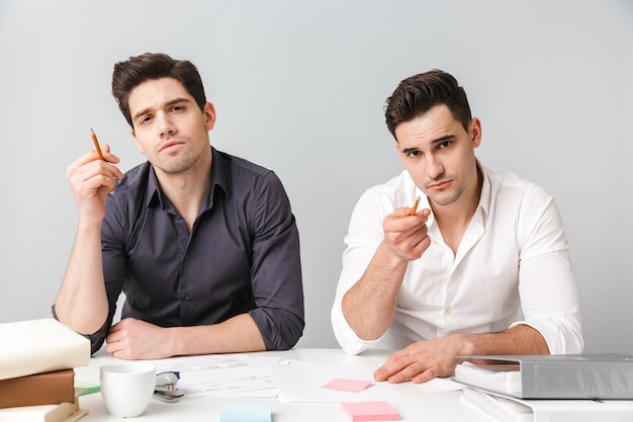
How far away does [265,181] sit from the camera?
204 centimetres

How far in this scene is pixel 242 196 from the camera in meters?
2.01

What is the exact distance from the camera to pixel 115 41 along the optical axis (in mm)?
2922

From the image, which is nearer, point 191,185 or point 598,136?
point 191,185

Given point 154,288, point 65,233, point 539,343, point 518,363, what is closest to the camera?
point 518,363

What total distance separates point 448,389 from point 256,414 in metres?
0.42

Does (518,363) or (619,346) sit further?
(619,346)

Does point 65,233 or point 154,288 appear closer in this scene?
point 154,288

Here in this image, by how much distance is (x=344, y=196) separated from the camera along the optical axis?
2.95m

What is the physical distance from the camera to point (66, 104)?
9.53ft

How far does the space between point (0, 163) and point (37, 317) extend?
27.6 inches

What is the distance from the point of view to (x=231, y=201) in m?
2.01

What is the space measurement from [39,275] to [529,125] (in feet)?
7.49

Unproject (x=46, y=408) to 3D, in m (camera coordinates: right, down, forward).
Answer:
(-0.42, 0.31, 1.02)

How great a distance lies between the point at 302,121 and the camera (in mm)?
2938

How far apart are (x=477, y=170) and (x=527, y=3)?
50.5 inches

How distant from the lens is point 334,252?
2.95m

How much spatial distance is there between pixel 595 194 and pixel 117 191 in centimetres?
208

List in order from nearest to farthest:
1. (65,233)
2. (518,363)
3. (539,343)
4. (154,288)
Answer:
(518,363)
(539,343)
(154,288)
(65,233)

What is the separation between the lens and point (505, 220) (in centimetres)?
195

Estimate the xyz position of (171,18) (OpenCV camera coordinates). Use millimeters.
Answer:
(-650, -860, 2932)

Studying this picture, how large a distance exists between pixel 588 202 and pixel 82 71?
2.33 metres

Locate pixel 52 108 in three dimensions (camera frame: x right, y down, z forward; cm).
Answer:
(-117, -45, 289)
